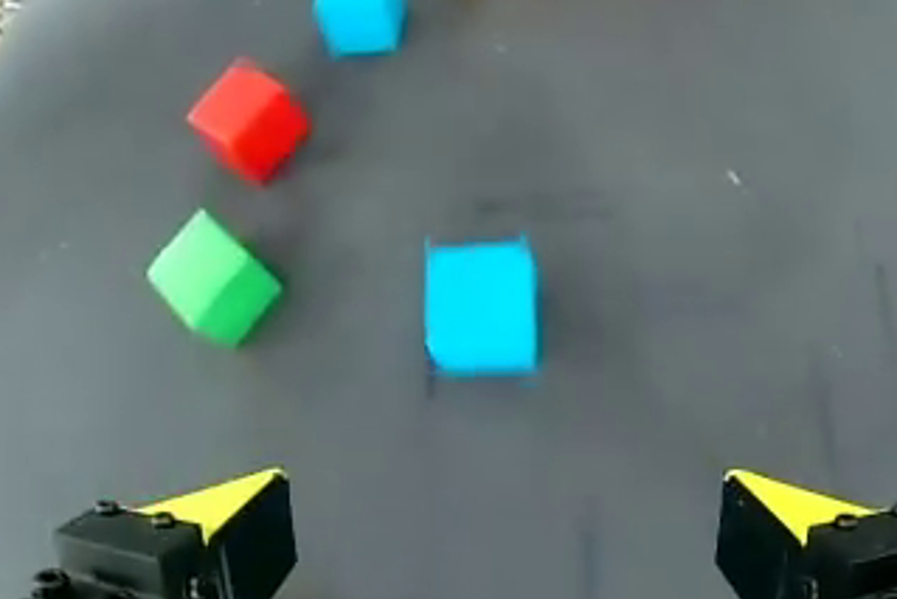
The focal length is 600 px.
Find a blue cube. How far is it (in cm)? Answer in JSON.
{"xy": [479, 310], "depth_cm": 16.4}
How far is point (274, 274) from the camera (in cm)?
20.1
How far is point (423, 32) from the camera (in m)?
0.241
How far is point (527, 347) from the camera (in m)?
0.162
